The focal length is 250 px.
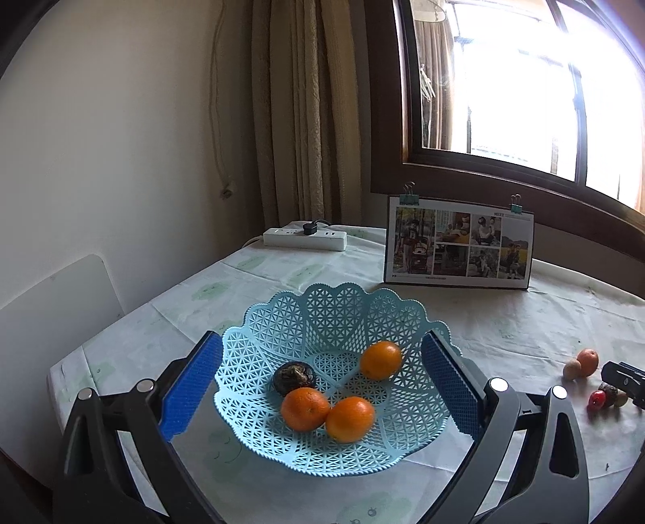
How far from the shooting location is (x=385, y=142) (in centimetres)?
75.3

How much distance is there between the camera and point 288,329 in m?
0.270

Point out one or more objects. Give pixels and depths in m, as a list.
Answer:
- dark fruit [294,377]: 0.204 m
- blue basket [338,306]: 0.288 m

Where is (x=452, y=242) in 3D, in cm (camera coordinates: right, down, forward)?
(21.7, -3.6, 36.4)

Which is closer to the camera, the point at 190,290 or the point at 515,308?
the point at 515,308

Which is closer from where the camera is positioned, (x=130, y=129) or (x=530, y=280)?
(x=530, y=280)

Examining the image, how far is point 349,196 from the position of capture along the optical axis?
803 millimetres

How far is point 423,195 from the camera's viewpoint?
762 mm

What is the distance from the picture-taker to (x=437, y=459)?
13.8 cm

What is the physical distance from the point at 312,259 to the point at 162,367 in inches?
12.94

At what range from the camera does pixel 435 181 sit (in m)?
0.721

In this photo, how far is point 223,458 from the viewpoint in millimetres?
148

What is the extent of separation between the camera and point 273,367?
236mm

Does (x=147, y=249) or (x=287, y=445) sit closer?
(x=287, y=445)

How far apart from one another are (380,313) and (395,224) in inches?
6.58

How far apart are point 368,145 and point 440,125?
35.7 centimetres

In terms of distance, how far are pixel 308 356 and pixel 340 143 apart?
67.0 cm

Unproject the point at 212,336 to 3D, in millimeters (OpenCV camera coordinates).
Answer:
(-48, 32, 99)
